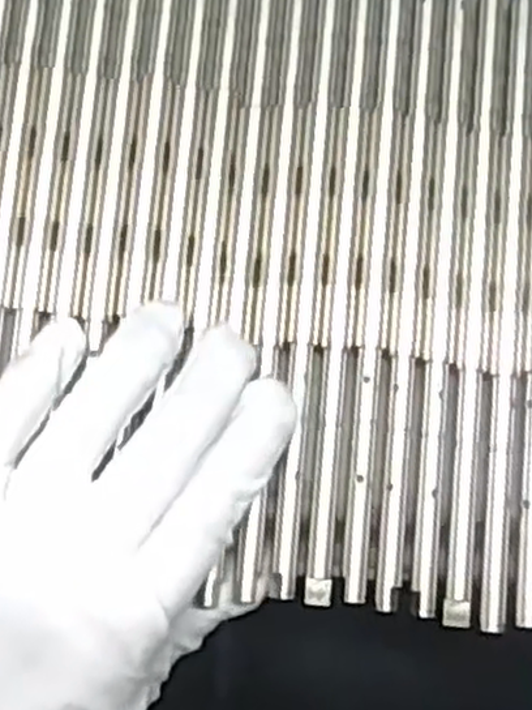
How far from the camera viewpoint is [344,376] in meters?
0.279

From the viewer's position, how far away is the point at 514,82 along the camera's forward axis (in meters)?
0.297

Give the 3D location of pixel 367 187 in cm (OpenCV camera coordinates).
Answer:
(3.0, -5.0, 28.7)

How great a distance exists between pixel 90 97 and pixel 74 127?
0.011 meters

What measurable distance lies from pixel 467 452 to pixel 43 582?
0.126 m

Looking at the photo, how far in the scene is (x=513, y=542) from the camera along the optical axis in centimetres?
27.7

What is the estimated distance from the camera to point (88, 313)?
27.3 cm

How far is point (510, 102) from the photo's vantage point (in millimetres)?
297

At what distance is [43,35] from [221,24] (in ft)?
0.176

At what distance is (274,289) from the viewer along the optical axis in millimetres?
280

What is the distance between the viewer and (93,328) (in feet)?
0.893

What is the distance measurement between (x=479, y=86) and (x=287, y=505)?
14.0cm

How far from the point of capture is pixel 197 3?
0.955 feet

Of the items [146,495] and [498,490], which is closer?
[146,495]

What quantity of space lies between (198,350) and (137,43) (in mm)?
96

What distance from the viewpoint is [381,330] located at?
28.2 cm

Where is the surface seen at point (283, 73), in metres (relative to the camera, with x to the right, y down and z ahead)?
(0.005, -0.085, 0.290)

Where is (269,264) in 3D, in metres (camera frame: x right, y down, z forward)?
(0.001, -0.027, 0.280)

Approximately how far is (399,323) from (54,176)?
0.362ft
